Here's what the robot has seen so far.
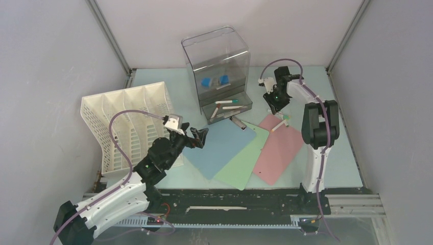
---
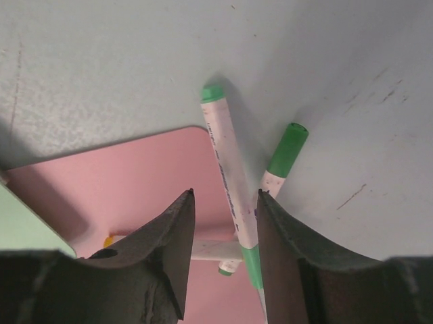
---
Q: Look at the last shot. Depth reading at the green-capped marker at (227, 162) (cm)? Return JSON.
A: {"answer_cm": 15.6}
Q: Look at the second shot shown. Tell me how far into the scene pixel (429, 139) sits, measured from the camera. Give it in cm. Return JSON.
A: {"answer_cm": 16.7}
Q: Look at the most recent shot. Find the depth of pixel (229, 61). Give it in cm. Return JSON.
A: {"answer_cm": 14.4}
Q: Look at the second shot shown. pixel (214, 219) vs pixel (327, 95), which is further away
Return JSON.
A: {"answer": "pixel (214, 219)"}
